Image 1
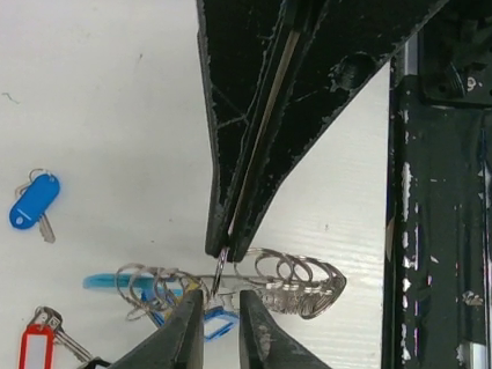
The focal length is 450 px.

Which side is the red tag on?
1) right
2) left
2) left
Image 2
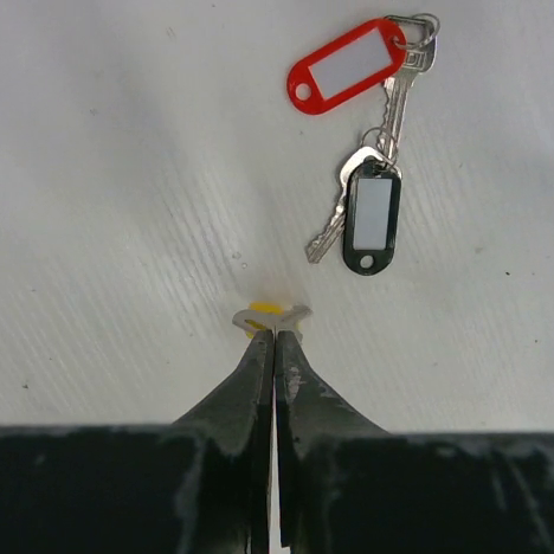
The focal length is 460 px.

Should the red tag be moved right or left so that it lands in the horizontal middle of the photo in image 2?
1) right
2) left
2) left
